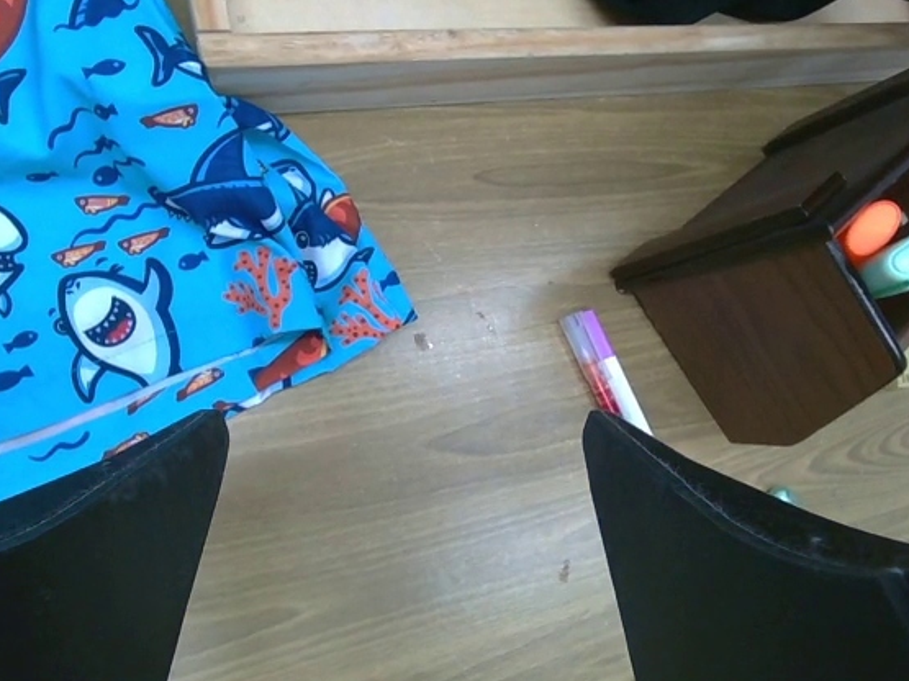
Set the gripper width for the orange-capped marker at pixel (872, 230): how wide is it (millimeters)?
17 mm

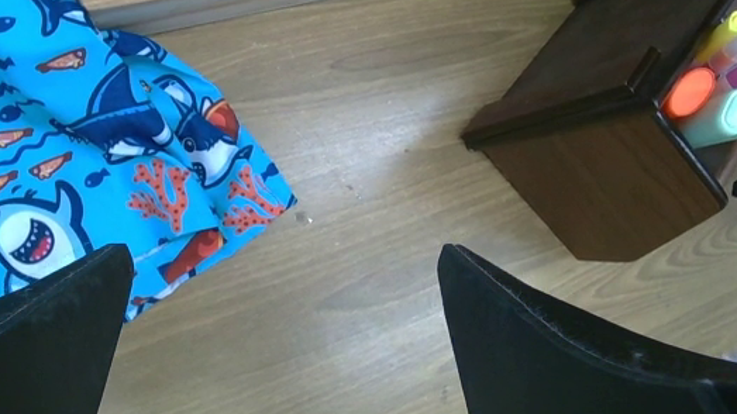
Set the gripper width for the orange cap at pixel (695, 86): how wide is it (millimeters)?
16 mm

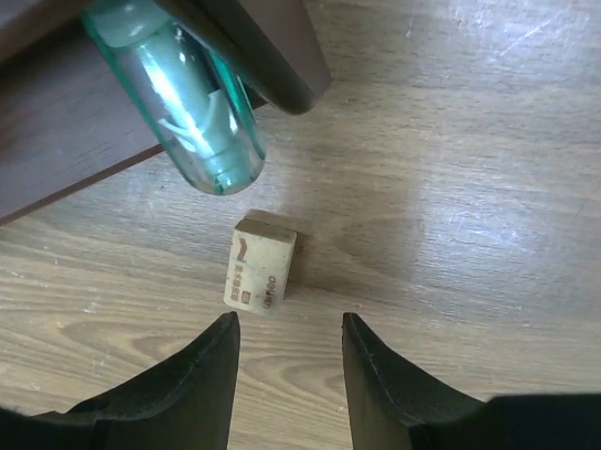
Set the gripper width for the small tan block eraser at pixel (261, 247): how wide is it (millimeters)?
22 mm

